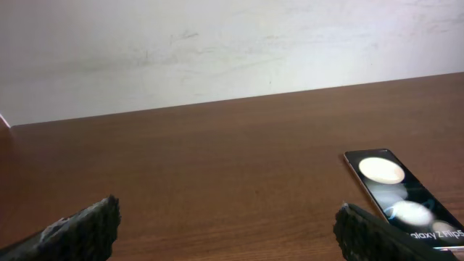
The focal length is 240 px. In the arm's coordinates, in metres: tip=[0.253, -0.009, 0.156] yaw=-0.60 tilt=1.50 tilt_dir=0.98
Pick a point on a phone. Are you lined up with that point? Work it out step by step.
Phone: at (411, 209)
Going straight down, the gripper lands: below the image
Gap right in the image ≈ 0.193 m
Gap up in the image ≈ 0.127 m
Image right, in the arm's axes = (cos(yaw), sin(yaw)) = (cos(-0.60), sin(-0.60)) = (0.825, -0.565)
Image up, in the arm's axes = (-sin(yaw), cos(yaw)) = (0.565, 0.825)
Move = gap right × image right + gap up × image up = 0.193 × (0.825, -0.565) + 0.127 × (0.565, 0.825) = (0.231, -0.004) m
Goal = tip + move = (0.253, -0.009) + (0.231, -0.004) = (0.484, -0.013) m
Length of the move = √(0.231² + (-0.004)²) = 0.231 m
Lined up (within 0.02 m)? 0.231 ≥ 0.02, so no
